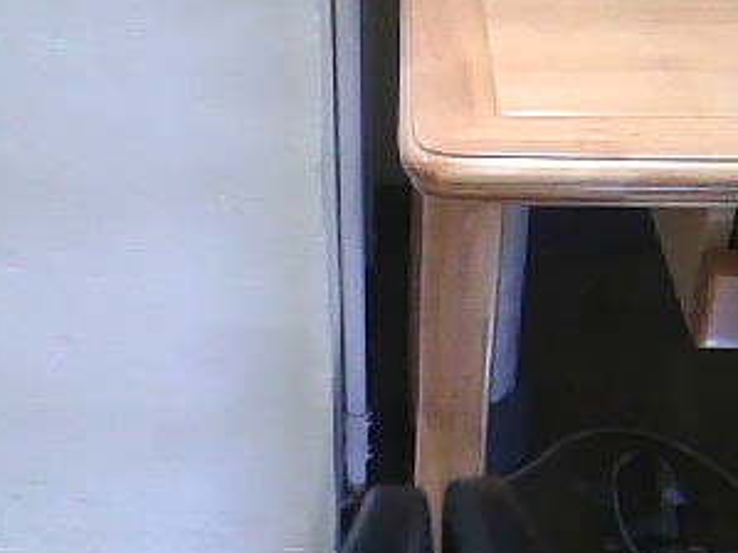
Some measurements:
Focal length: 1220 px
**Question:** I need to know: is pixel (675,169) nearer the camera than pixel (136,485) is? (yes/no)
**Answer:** Yes.

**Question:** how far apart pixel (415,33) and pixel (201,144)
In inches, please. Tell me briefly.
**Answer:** Looks like 10.8in.

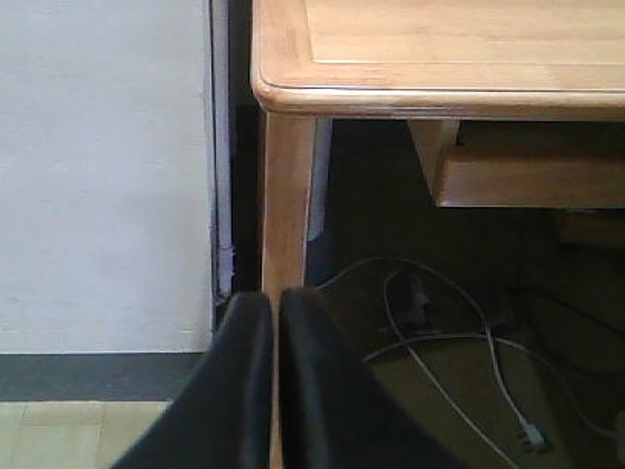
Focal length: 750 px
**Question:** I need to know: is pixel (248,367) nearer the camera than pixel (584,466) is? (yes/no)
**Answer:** Yes.

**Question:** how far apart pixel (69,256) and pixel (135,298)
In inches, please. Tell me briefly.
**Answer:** Looks like 4.5in.

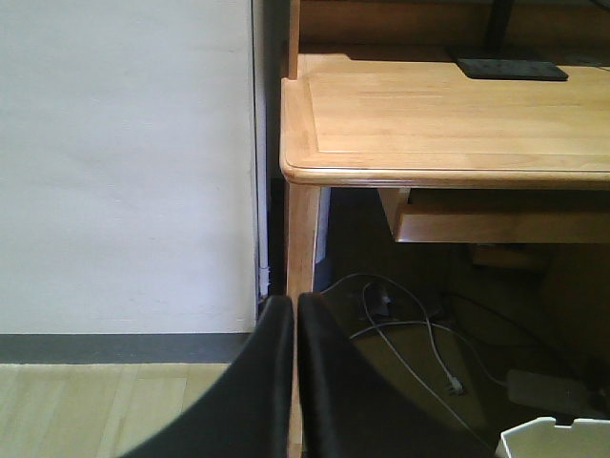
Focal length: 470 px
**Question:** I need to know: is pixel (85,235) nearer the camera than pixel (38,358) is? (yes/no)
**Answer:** Yes.

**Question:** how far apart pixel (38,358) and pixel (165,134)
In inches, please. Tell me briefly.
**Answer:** Looks like 27.4in.

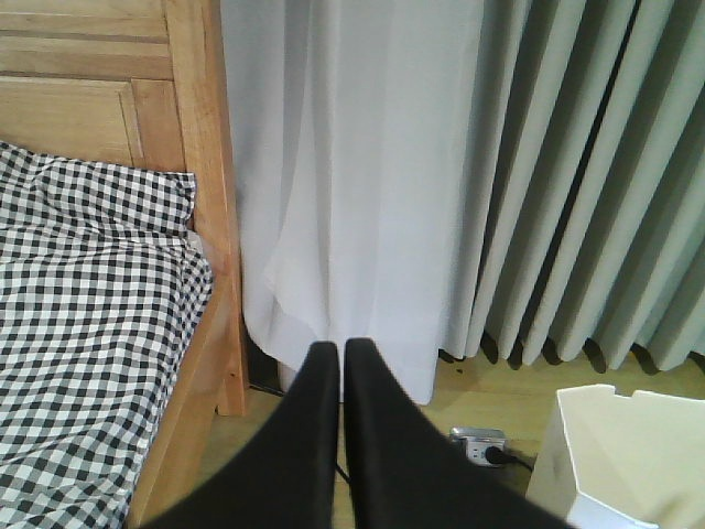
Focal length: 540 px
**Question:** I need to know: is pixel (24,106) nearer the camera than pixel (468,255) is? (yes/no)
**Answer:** Yes.

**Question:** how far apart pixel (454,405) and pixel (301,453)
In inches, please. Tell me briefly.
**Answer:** Looks like 50.2in.

